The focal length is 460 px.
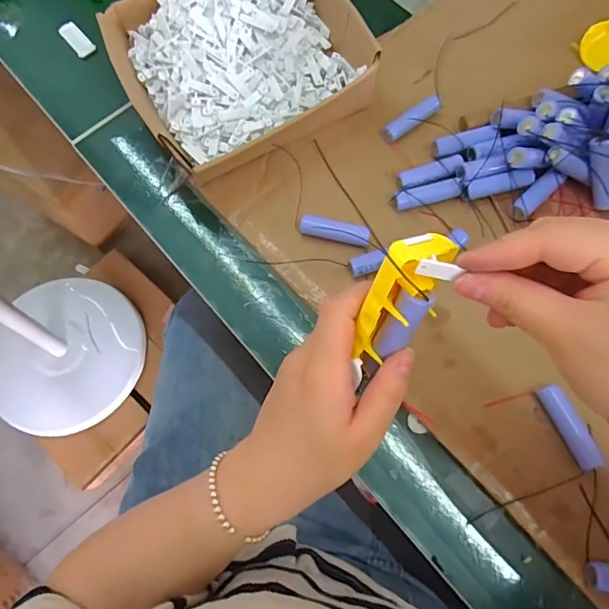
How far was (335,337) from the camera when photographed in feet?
0.856

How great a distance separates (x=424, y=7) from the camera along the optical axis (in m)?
0.538

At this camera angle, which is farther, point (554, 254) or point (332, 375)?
point (332, 375)

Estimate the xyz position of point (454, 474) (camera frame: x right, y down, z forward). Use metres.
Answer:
(0.124, 0.141, 0.394)

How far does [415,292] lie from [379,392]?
0.202 feet

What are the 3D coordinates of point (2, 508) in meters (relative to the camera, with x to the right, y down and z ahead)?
(-0.665, 0.449, 1.003)

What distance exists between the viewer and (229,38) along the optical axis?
0.470 meters

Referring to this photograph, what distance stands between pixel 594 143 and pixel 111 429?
3.287 ft

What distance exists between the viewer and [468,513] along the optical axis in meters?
0.387

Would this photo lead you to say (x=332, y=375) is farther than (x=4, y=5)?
No

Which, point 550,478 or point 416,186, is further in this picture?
point 416,186

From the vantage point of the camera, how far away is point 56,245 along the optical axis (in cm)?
128.0

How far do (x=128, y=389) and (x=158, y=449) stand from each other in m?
0.597

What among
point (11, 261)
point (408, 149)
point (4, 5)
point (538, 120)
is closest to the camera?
point (538, 120)

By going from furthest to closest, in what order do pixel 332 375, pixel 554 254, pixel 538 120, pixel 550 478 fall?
1. pixel 538 120
2. pixel 550 478
3. pixel 332 375
4. pixel 554 254

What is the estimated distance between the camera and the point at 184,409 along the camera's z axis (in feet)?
1.736

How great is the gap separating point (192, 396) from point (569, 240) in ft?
1.441

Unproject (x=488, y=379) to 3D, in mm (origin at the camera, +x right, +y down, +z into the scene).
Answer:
(156, 63, 405)

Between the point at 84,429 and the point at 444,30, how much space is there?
3.276ft

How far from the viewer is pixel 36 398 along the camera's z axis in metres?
1.021

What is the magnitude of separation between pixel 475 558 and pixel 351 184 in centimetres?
34.9

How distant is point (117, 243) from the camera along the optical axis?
1.203 metres

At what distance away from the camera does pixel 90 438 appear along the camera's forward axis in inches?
39.80
